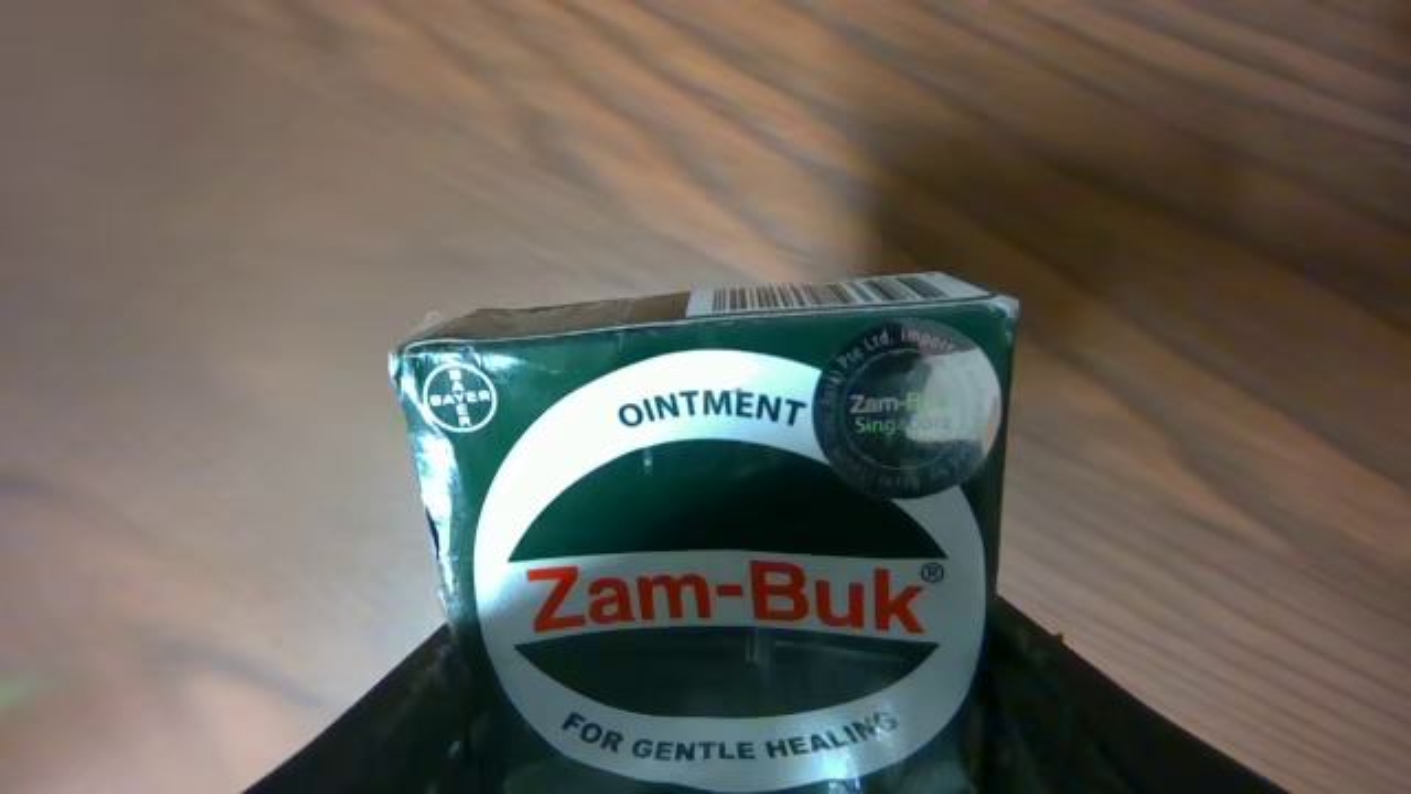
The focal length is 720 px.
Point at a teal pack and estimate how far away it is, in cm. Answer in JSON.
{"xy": [713, 455], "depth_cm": 7.1}
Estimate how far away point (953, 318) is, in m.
0.07
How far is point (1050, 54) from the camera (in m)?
0.15
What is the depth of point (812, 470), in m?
0.07
